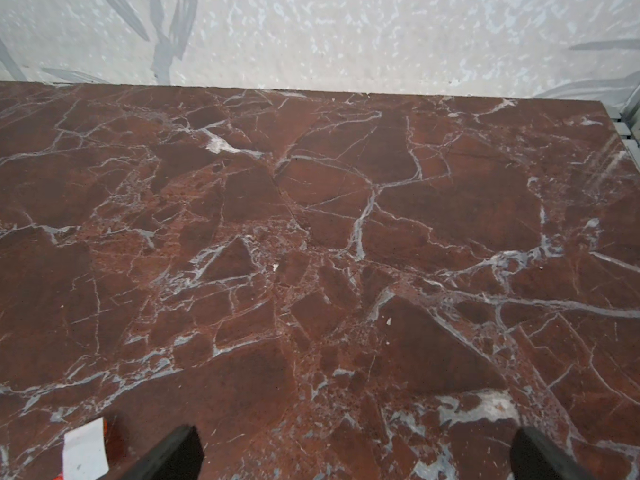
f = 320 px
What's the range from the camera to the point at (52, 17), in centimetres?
43.0 cm
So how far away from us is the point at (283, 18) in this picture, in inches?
15.1 in
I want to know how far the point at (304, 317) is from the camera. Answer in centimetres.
24.7 cm
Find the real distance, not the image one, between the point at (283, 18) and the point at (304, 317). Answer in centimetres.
32.3 cm
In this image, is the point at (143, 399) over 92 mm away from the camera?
Yes
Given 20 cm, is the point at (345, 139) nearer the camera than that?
No
